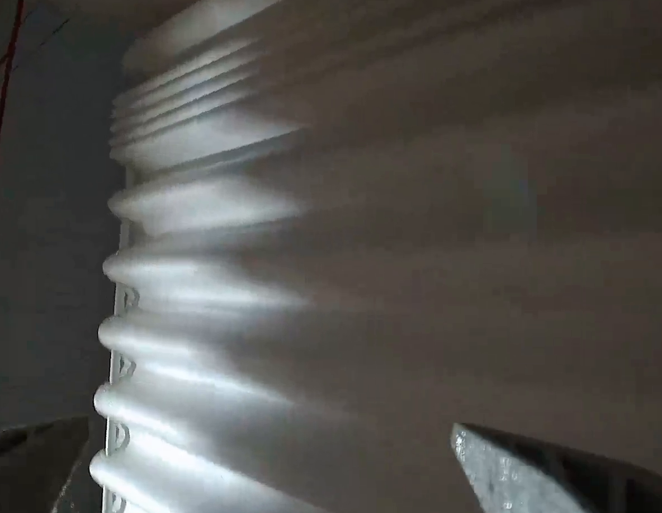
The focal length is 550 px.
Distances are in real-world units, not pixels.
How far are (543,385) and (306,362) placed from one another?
0.509m

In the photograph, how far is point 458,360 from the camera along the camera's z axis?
0.918 meters

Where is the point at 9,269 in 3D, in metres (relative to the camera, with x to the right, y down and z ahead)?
(-1.708, 0.065, 2.698)

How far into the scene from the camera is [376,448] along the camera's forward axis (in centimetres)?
101.6

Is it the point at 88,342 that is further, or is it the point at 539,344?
the point at 88,342

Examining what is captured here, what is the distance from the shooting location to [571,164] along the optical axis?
832mm

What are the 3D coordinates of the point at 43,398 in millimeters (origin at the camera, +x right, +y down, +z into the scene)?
(-1633, 809, 2882)

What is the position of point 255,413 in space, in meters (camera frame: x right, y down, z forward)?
(-0.175, 0.375, 1.279)

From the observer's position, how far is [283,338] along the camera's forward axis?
48.28 inches

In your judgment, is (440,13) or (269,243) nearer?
(440,13)

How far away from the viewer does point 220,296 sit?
1.407m

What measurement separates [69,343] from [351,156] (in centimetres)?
246.5

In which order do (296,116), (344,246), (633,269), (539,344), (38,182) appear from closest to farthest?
1. (633,269)
2. (539,344)
3. (344,246)
4. (296,116)
5. (38,182)

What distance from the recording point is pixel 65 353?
2921 mm

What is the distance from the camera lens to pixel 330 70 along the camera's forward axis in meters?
1.195

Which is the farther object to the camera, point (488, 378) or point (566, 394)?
point (488, 378)

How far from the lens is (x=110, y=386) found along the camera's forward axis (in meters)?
1.734

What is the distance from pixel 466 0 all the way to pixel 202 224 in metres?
0.892

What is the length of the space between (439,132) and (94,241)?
8.087ft

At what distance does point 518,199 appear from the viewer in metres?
0.879

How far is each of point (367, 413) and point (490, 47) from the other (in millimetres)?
694

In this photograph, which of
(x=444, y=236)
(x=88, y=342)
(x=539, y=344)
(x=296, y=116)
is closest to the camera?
(x=539, y=344)

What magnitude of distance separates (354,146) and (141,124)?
89.1 cm
